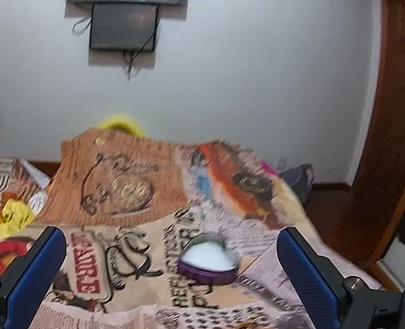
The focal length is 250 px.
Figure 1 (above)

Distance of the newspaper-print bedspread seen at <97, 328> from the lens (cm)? It's about 24.9 centimetres away.
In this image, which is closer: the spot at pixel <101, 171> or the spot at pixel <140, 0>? I'd say the spot at pixel <101, 171>.
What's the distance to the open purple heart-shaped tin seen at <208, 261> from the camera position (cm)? I'd say 39.3 centimetres.
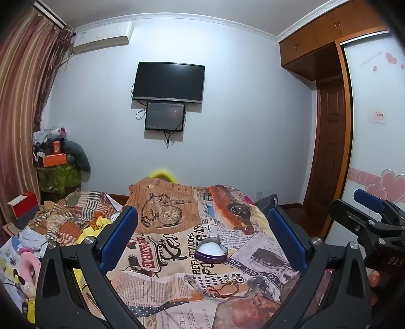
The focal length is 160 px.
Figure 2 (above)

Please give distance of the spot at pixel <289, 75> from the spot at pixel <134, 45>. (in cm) I'd say 203.5 centimetres.
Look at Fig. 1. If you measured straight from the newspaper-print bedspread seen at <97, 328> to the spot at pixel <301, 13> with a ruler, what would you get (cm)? That's roughly 196.7 centimetres.
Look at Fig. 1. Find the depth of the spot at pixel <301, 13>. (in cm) I'd estimate 147.3 centimetres.
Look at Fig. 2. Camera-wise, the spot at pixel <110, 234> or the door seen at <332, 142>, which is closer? The closer one is the spot at pixel <110, 234>.
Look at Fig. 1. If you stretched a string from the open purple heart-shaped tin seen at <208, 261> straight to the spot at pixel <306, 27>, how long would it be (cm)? Close to 177.1 centimetres.
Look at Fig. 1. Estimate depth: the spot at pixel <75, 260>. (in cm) The spot at pixel <75, 260> sits about 35.5 centimetres away.
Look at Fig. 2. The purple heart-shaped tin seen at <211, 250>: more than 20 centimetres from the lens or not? Yes
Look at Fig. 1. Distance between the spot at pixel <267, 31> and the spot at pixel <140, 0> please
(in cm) 84.0 centimetres
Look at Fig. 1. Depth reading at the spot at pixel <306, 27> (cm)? About 152.2 centimetres.
